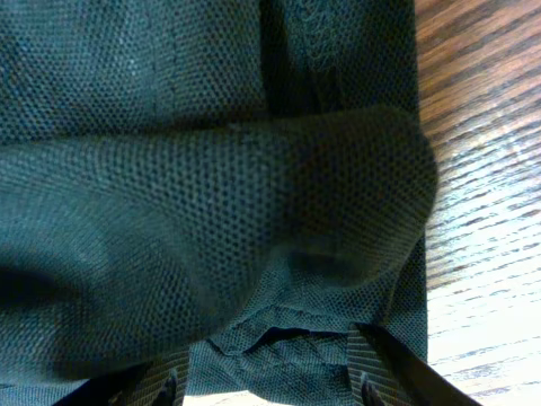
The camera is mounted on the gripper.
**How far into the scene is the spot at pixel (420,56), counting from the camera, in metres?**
Around 0.07 metres

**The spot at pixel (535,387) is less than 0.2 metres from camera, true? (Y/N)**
Y

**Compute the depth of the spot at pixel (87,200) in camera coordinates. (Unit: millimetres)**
Around 61 millimetres

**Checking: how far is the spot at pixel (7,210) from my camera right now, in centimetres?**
Around 7 centimetres

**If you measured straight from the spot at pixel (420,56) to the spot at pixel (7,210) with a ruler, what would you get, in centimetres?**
Around 8 centimetres

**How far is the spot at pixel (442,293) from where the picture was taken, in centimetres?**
Around 9 centimetres

